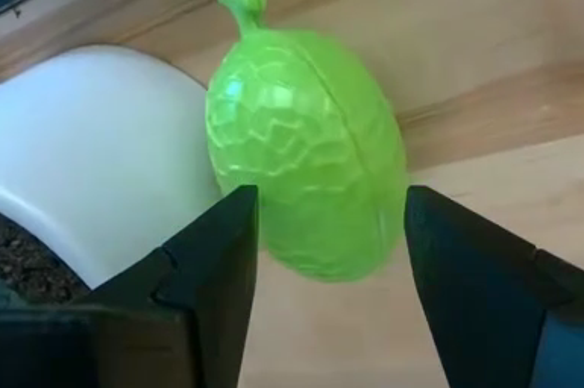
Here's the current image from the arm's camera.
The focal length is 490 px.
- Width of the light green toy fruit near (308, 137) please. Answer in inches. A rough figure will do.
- Approx. 2 in.
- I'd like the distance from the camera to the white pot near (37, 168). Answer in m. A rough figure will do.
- Approx. 0.11 m.
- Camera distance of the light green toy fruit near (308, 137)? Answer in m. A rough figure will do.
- Approx. 0.11 m.
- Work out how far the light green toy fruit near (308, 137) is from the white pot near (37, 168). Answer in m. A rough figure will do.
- Approx. 0.06 m.
